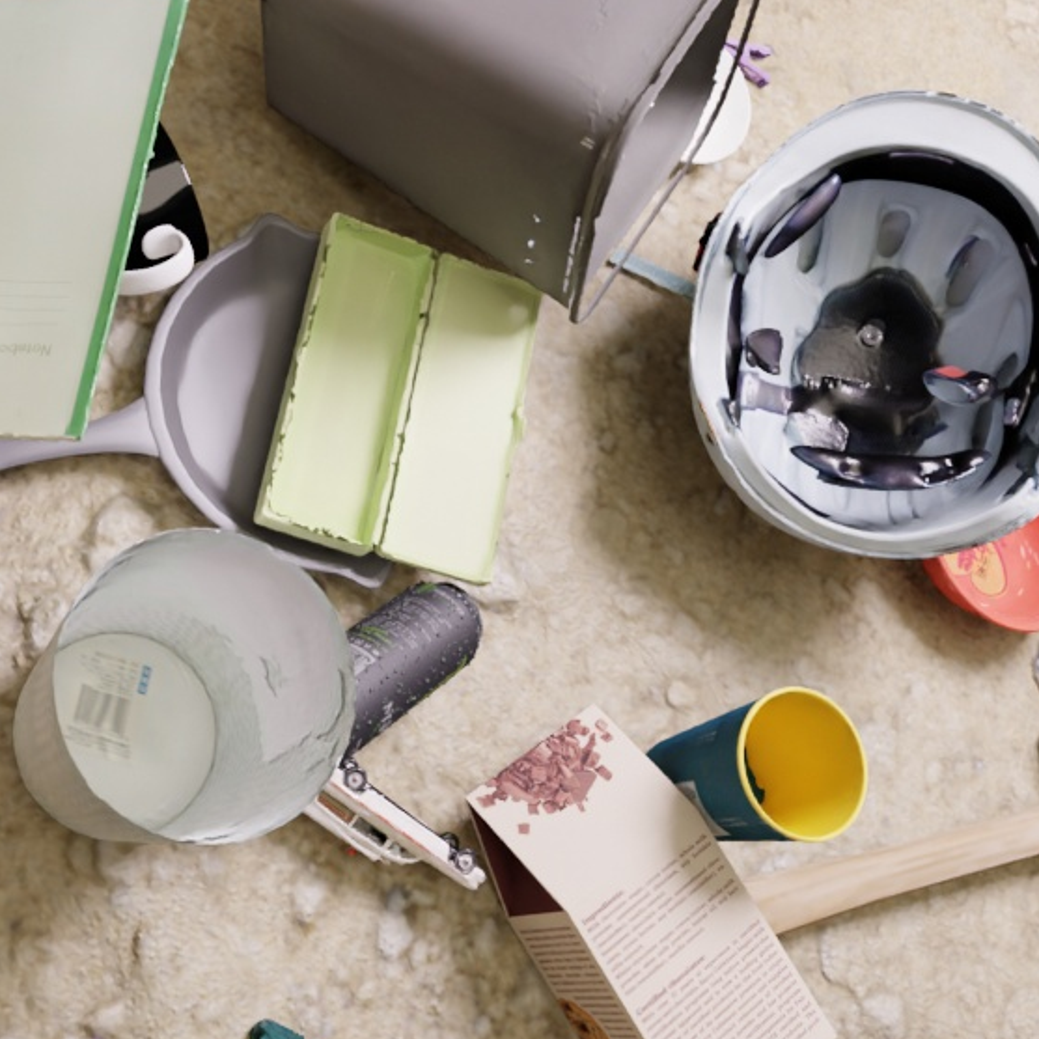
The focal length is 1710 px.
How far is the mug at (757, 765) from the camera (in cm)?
91.8
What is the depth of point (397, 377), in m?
0.925
